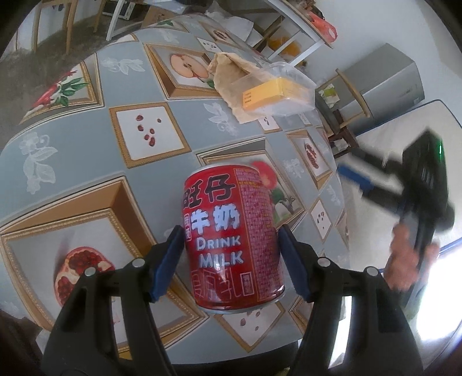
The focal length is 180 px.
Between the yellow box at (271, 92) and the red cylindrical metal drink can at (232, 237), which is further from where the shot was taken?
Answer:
yellow box
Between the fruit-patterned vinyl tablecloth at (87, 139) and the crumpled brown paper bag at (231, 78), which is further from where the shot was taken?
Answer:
crumpled brown paper bag
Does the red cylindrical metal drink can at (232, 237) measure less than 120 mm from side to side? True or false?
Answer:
True
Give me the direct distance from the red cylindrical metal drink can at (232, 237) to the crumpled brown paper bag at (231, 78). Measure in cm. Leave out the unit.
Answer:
24.9
